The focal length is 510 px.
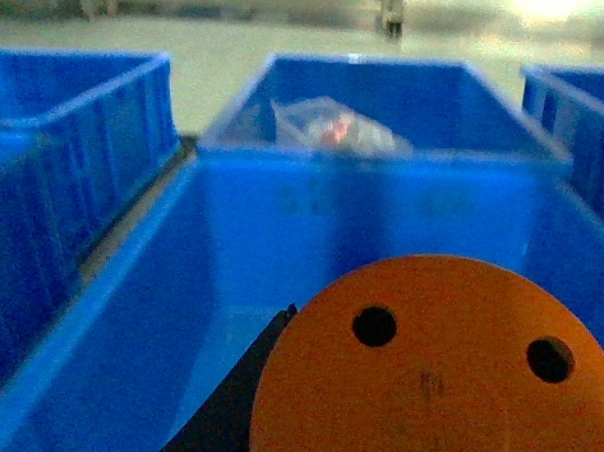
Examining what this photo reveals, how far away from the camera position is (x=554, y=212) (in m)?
0.41

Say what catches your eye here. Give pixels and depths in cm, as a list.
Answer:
- orange cap [443,391]: 6.0 cm

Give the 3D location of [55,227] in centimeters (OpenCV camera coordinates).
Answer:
(-23.7, 0.2, 51.6)

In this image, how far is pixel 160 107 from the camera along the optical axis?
2.785 feet

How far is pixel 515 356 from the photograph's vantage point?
6.1 centimetres

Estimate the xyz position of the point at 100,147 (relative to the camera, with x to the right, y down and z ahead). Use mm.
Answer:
(-248, -98, 654)

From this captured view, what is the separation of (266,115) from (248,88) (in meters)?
0.07

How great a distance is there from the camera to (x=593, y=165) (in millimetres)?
613

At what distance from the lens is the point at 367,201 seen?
1.490 ft

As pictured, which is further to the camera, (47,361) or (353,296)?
(47,361)

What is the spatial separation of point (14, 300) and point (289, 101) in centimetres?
54.7

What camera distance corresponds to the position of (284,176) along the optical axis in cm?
45.0

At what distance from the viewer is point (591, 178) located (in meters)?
0.61

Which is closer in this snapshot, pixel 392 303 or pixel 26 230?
pixel 392 303

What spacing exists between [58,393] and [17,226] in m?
0.27

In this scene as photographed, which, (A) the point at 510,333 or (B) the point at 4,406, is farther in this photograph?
(B) the point at 4,406

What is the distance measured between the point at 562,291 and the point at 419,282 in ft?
1.24

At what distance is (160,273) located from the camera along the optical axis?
14.07 inches
